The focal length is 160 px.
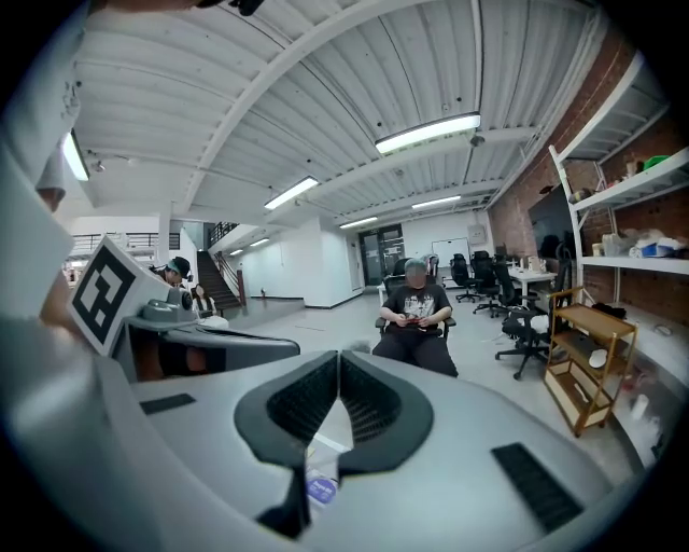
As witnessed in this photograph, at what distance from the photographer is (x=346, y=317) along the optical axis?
373.2 centimetres

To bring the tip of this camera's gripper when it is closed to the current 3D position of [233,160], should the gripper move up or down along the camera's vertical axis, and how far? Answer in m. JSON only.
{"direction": "up", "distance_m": 1.673}

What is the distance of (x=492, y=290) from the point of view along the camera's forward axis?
229.0 cm

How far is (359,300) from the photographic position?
557.3 cm

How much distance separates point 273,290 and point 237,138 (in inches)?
203.40

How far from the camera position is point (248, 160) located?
1.88m

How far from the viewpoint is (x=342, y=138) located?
5.903 feet

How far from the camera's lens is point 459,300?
351.4cm

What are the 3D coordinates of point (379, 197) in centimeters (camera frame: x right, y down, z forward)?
(94.7, -196.3, 392.2)

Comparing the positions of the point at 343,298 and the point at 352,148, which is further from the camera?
the point at 343,298

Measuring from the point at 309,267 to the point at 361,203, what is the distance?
2.42 meters

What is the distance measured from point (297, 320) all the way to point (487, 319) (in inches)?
156.09

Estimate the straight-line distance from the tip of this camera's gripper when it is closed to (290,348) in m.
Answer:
0.05

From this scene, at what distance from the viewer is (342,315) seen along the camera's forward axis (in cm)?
392.8

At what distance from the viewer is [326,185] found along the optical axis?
2891mm

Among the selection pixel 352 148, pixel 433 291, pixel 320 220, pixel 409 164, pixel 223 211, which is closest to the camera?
pixel 433 291

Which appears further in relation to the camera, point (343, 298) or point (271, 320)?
point (343, 298)

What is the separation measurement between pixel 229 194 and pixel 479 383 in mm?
4583

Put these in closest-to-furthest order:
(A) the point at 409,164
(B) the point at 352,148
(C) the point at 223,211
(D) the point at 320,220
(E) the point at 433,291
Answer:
(E) the point at 433,291 → (B) the point at 352,148 → (A) the point at 409,164 → (C) the point at 223,211 → (D) the point at 320,220

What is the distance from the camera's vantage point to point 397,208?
13.715 feet

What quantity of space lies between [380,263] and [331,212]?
88.17 inches

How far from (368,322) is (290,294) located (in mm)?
3284

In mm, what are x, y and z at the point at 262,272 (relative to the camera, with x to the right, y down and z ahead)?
(-3160, -81, 6052)

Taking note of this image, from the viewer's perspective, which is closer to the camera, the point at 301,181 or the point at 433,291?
the point at 433,291

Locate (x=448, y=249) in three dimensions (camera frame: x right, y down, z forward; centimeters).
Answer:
(316.3, -73.9, 436.7)

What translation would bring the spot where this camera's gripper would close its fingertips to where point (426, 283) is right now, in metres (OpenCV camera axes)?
(0.802, 0.029, 1.335)

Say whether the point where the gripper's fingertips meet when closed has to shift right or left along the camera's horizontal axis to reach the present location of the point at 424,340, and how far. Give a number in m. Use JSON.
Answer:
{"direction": "right", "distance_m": 0.601}
